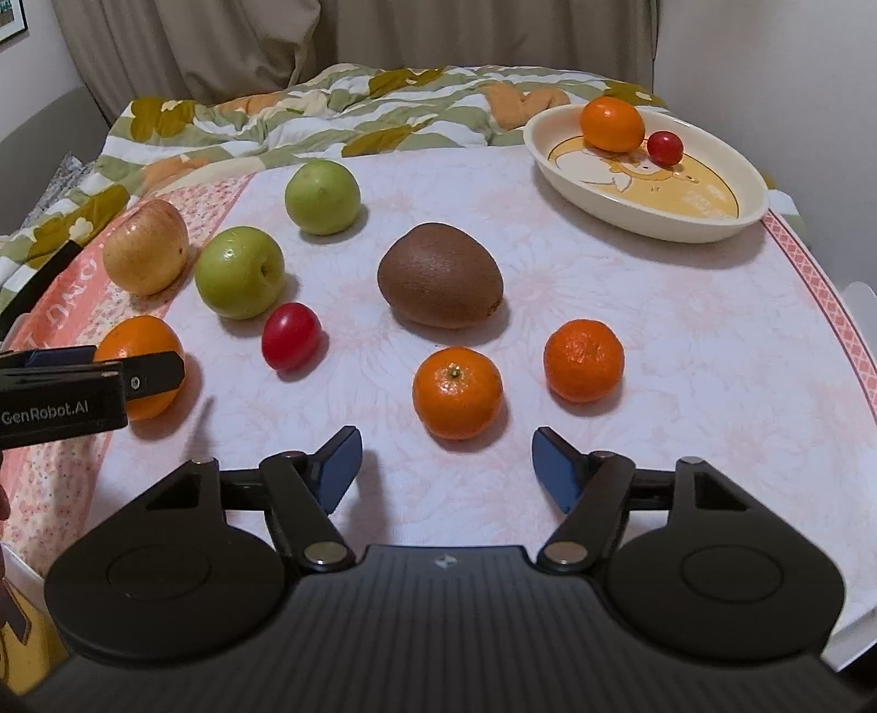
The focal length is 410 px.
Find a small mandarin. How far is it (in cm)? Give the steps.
Pixel: (458, 392)
Edges: (452, 347), (463, 440)
Size in the image = sqrt((463 - 452)**2 + (440 - 347)**2) = 94 px
True size ~ 3.7 cm
Distance from the camera = focal length * true size / size in the image = 410 * 3.7 / 94 = 16.1 cm
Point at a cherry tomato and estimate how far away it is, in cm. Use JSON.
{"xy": [665, 147], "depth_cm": 27.8}
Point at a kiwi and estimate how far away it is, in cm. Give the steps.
Pixel: (440, 276)
Edges: (396, 241), (485, 321)
Size in the image = sqrt((485 - 396)**2 + (321 - 241)**2) = 120 px
True size ~ 5.8 cm
Distance from the camera = focal length * true size / size in the image = 410 * 5.8 / 120 = 19.8 cm
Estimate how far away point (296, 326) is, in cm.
18.7
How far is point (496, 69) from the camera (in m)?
1.049
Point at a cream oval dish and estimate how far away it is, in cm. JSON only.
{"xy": [658, 231], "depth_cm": 21.6}
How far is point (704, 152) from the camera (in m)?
0.288
